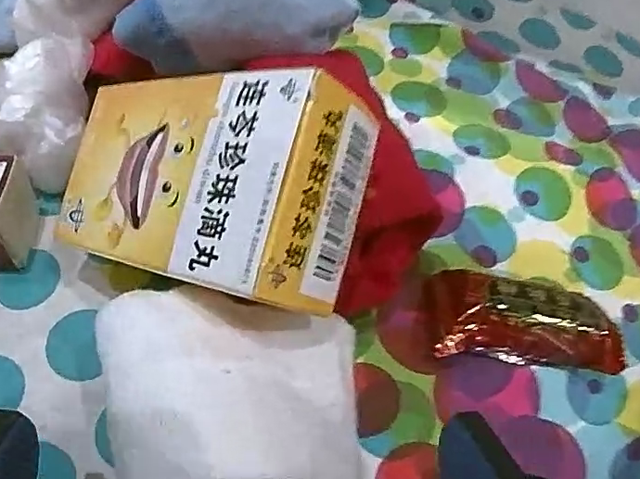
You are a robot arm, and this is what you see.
<question>Is the yellow box near (223, 189) too wide to fit in a gripper that opens to 0.11 metres? (yes/no)</question>
<answer>no</answer>
<question>vertically in the picture, does the rolled white sock go down or up to reach the yellow box near (223, 189)?</question>
<answer>up</answer>
<question>Should the yellow box near (223, 189) go left or right if it is to be horizontally centred in this photo?</question>
<answer>right</answer>
